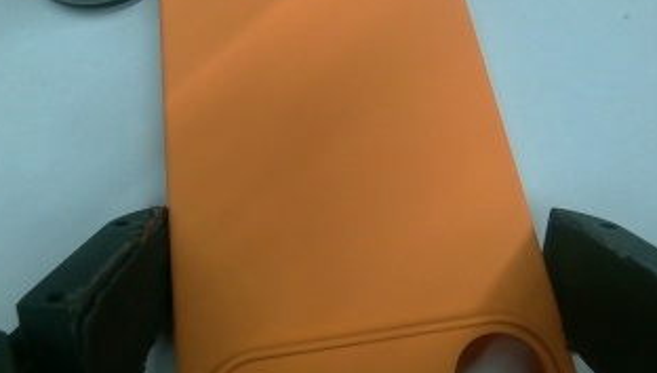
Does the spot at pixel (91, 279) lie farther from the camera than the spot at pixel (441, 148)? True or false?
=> False
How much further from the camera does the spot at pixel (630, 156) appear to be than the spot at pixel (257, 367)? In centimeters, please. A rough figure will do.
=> 4 cm
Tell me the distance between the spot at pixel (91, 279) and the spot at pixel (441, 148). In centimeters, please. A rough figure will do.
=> 7 cm
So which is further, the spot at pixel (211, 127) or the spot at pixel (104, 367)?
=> The spot at pixel (211, 127)
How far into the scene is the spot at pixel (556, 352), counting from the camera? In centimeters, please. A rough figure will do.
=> 8 cm
